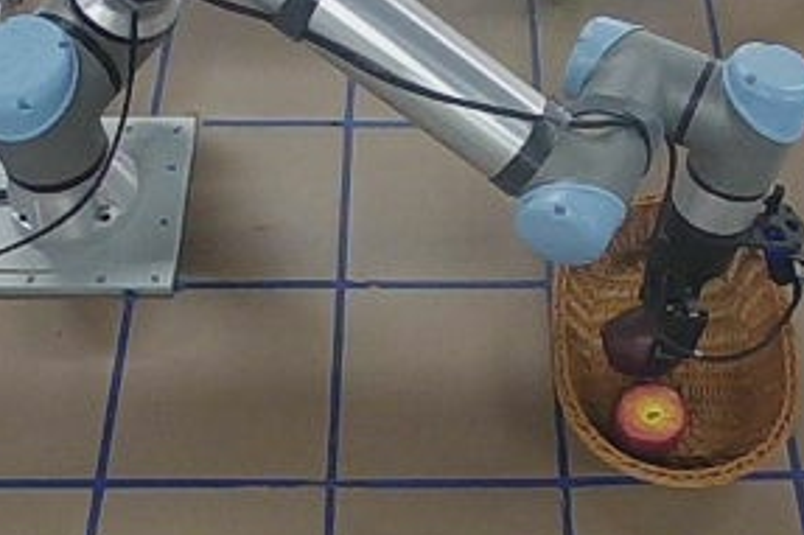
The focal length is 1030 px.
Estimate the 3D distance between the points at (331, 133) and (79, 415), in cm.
45.9
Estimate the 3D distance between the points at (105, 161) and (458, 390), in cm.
46.0
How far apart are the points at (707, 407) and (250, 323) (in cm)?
50.4
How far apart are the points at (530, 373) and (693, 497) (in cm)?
21.3
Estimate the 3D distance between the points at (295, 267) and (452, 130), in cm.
46.4
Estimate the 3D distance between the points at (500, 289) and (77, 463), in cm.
49.3
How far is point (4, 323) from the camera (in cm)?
115.2
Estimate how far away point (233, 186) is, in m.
1.252
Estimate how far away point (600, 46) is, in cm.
83.3
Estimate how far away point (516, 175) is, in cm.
77.6
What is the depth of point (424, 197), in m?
1.238
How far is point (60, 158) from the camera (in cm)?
108.7
